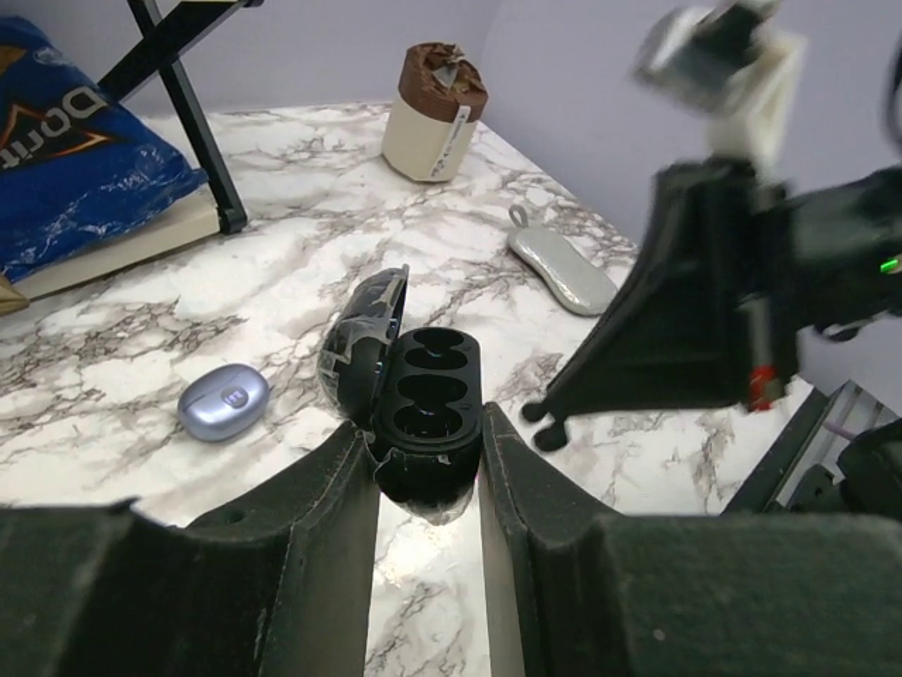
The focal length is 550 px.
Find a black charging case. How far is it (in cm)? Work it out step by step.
Position in the image: (409, 388)
Edges: (356, 288), (471, 491)
Size in pixels = √((471 − 356)² + (491 − 288)²) = 233 px
Real size ≈ 5.3 cm
Depth = focal length × real size / size in pixels = 550 × 5.3 / 233 = 12.5 cm
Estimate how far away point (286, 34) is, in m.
0.678
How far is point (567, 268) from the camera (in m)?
0.655
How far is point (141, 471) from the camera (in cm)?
35.3
